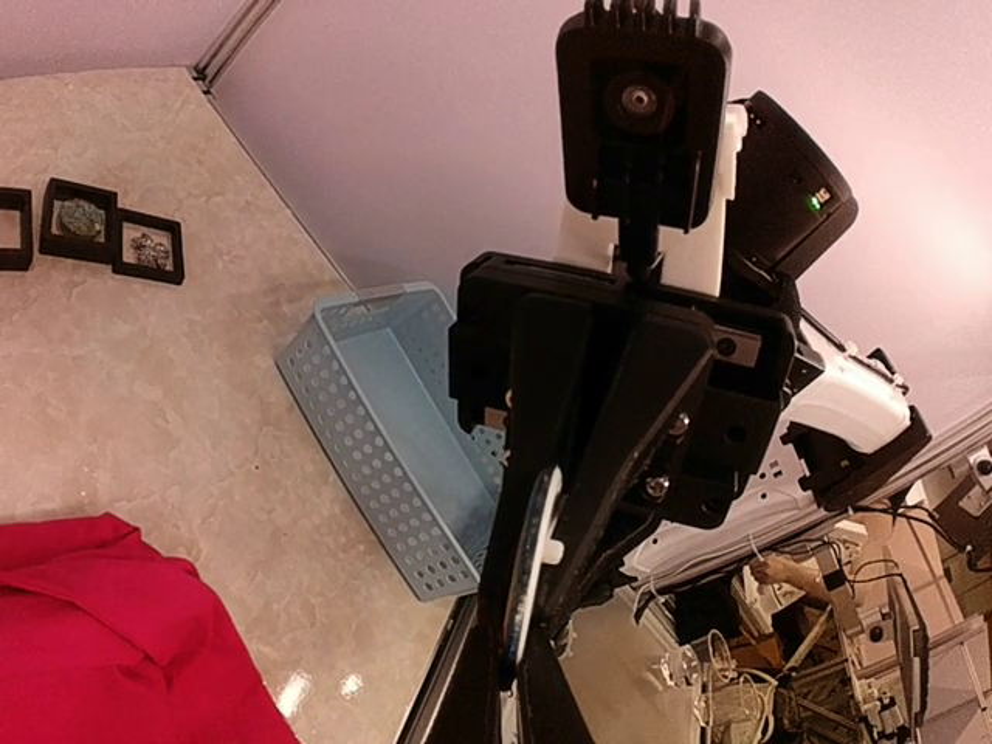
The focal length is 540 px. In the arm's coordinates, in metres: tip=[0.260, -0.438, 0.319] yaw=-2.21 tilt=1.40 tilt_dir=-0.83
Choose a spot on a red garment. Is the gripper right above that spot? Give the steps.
Red garment: pixel (121, 651)
Spot straight below the gripper: (134, 712)
Gap right in the image: about -0.021 m
Gap up in the image: about 0.024 m
Image right, in the arm's axes = (cos(yaw), sin(yaw)) = (cos(-2.21), sin(-2.21)) = (-0.597, -0.803)
Image up, in the arm's axes = (-sin(yaw), cos(yaw)) = (0.803, -0.597)
Move = gap right * image right + gap up * image up = -0.021 * (-0.597, -0.803) + 0.024 * (0.803, -0.597) = (0.032, 0.003) m
Goal = tip + move = (0.260, -0.438) + (0.032, 0.003) = (0.292, -0.435) m
Distance to move = sqrt(0.032^2 + 0.003^2) = 0.032 m
Lined up (within 0.02 m)? 0.032 >= 0.02, so no
